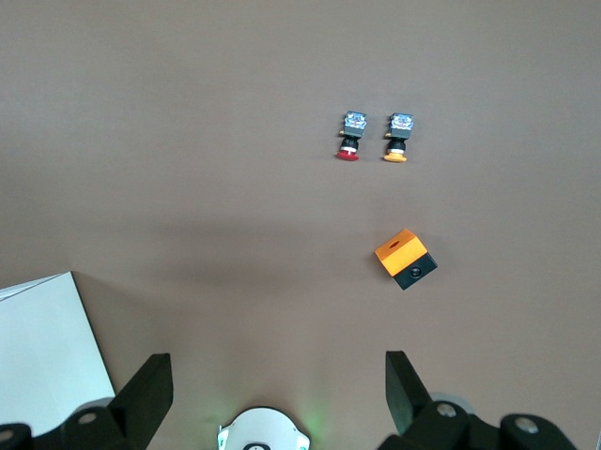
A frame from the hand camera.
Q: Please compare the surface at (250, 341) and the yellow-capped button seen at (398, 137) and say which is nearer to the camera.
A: the yellow-capped button seen at (398, 137)
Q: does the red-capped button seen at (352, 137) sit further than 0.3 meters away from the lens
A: yes
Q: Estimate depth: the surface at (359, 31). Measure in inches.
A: ~23.9 inches
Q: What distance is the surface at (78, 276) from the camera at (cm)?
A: ~70.5 centimeters
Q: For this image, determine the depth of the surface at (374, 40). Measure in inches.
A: ~23.9 inches
